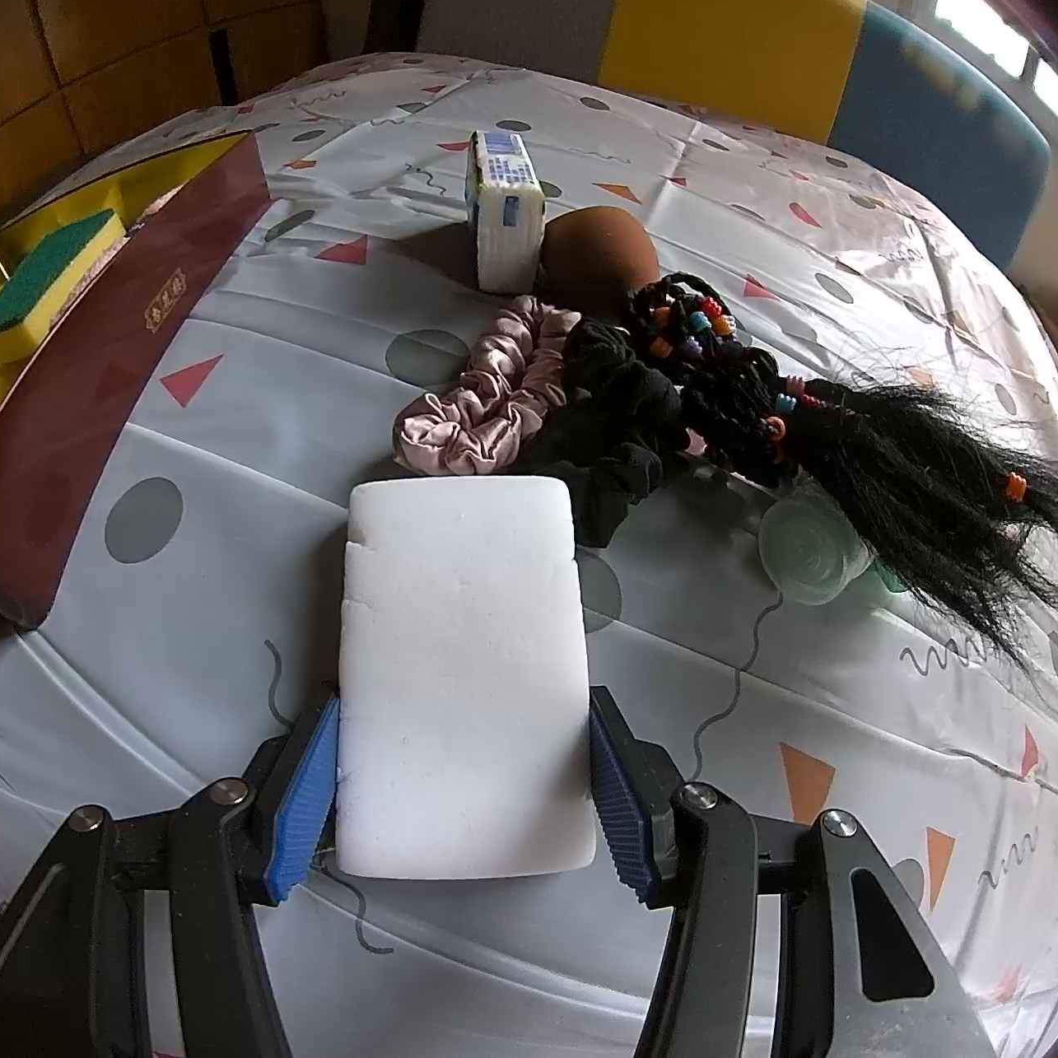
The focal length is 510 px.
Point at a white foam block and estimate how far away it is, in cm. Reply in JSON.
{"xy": [463, 748], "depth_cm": 10.3}
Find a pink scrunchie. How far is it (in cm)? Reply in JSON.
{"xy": [467, 431], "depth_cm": 13.9}
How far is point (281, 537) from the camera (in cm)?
14.0
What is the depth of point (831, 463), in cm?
11.3
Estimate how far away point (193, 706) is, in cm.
11.9
